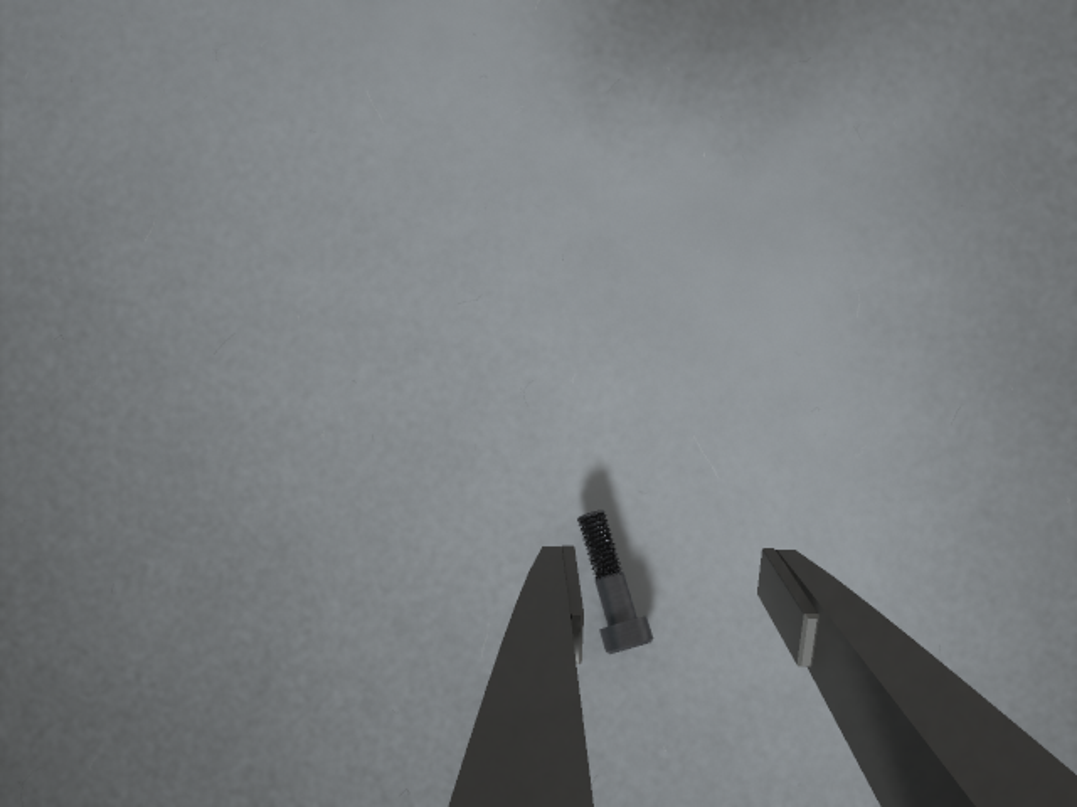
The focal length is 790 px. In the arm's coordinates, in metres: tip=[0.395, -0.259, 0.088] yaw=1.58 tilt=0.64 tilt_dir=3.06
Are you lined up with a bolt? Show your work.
Bolt: pixel (613, 587)
Going straight down, the gripper lands at: (569, 624)
Error right in the picture ≈ 0.012 m
Error up in the picture ≈ 0.011 m
Picture right, in the arm's axes = (cos(yaw), sin(yaw)) = (cos(1.58), sin(1.58)) = (-0.009, 1.000)
Picture up, in the arm's axes = (-sin(yaw), cos(yaw)) = (-1.000, -0.009)
Move = error right · picture right + error up · picture up = 0.012 · (-0.009, 1.000) + 0.011 · (-1.000, -0.009) = (-0.011, 0.012) m
New position = tip + move = (0.395, -0.259) + (-0.011, 0.012) = (0.384, -0.247) m
Length of the move = √((-0.011)² + 0.012²) = 0.016 m
Lined up (within 0.02 m)? 0.016 < 0.02, so yes
